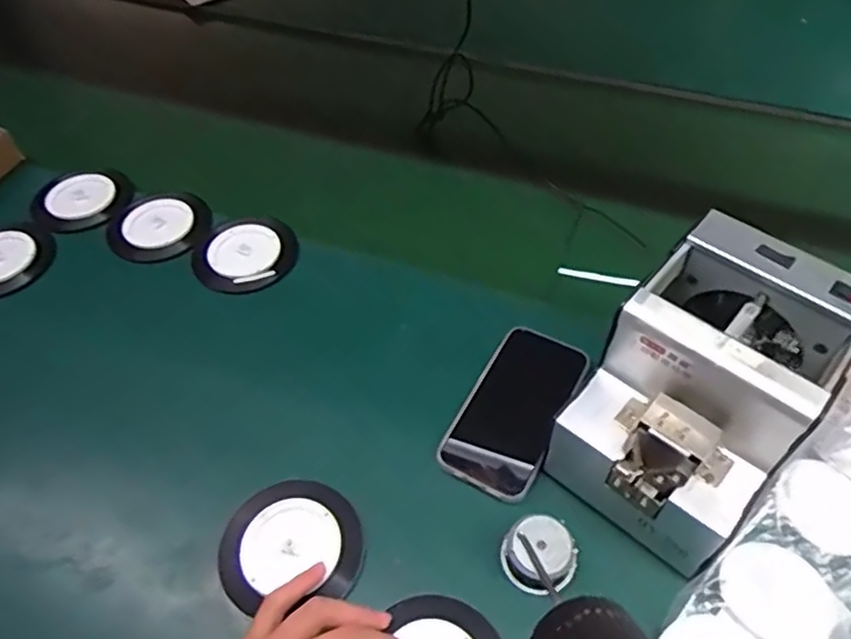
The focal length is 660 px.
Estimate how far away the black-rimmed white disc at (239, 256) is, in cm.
65.0
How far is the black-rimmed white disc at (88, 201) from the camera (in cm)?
70.1
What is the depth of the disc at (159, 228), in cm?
67.8
